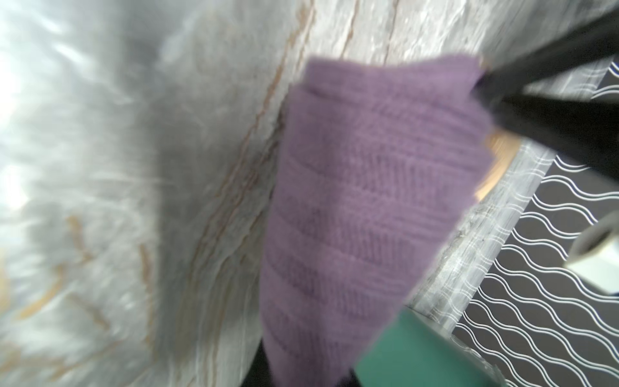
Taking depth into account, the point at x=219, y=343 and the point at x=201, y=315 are 0.02 metres apart.
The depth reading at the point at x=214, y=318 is 0.09 metres.
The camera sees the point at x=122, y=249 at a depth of 0.06 metres.
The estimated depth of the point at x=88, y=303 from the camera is 0.06 metres.
